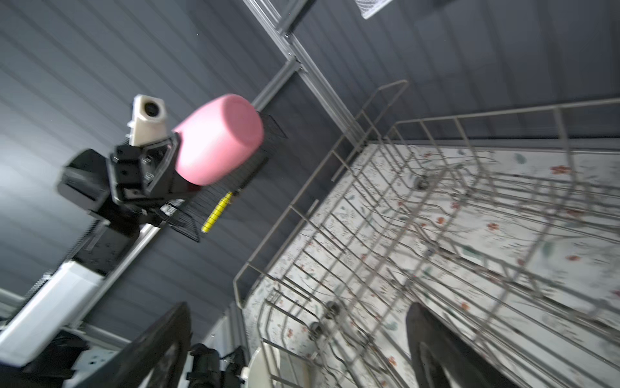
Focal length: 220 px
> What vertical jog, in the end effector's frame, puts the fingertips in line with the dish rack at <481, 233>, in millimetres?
down 141 millimetres
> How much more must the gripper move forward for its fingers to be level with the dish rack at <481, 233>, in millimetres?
231 millimetres
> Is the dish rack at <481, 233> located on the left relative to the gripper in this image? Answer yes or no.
no
